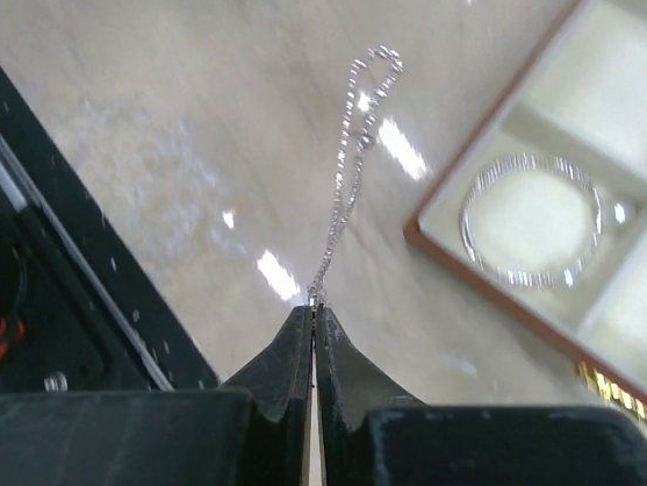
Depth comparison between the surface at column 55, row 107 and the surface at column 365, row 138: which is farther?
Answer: the surface at column 55, row 107
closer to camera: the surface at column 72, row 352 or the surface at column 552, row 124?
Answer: the surface at column 552, row 124
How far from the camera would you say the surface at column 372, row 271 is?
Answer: 265 millimeters
